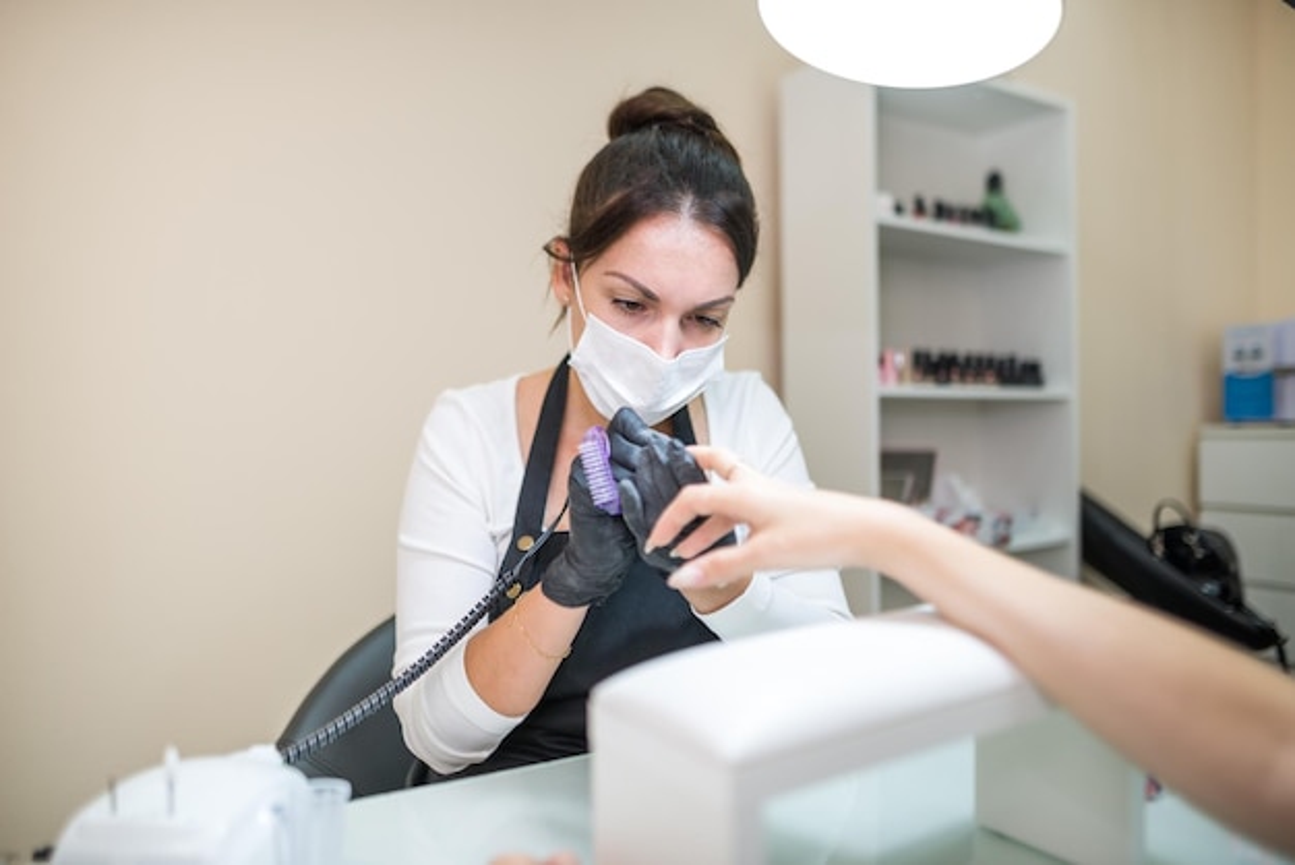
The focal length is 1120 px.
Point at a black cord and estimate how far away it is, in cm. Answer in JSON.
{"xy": [412, 669], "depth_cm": 83.5}
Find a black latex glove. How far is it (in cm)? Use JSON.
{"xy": [652, 481], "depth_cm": 74.8}
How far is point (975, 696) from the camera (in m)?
0.54
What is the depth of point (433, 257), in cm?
137.6
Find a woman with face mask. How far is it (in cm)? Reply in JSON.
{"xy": [536, 479], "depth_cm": 98.8}
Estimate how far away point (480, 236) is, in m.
1.42
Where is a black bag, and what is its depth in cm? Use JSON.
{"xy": [1196, 553], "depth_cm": 189.7}
